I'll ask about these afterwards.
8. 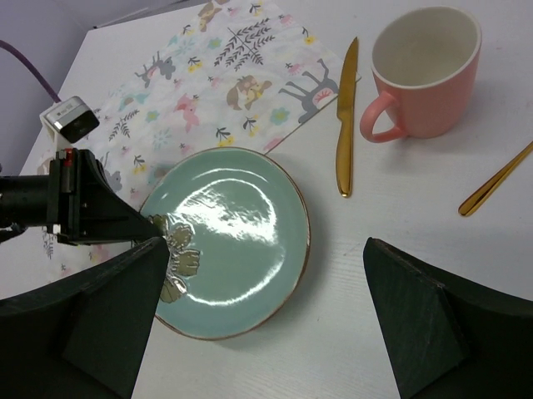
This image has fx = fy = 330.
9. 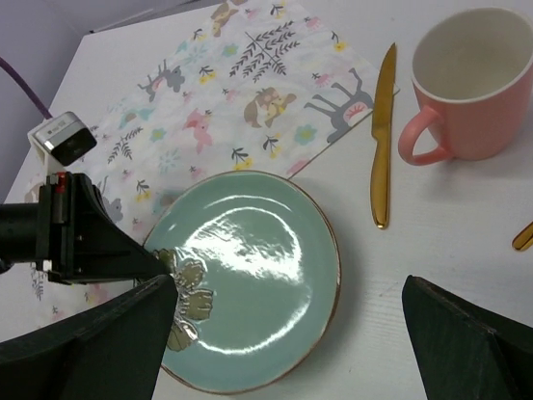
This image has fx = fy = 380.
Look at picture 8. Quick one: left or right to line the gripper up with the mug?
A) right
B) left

A)

